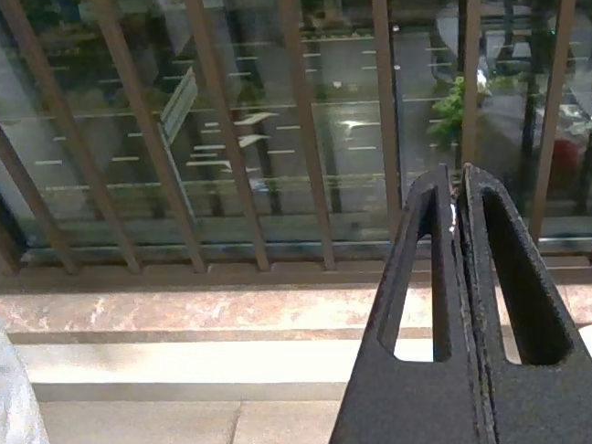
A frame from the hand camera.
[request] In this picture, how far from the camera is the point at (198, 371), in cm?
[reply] 133.4 cm
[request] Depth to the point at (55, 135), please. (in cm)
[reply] 108.6 cm
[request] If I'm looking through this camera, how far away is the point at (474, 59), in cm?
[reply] 83.2 cm
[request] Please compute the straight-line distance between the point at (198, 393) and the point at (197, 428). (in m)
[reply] 0.072 m
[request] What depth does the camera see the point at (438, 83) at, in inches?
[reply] 34.8 in
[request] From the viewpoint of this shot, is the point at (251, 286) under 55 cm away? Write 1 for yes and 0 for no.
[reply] 0
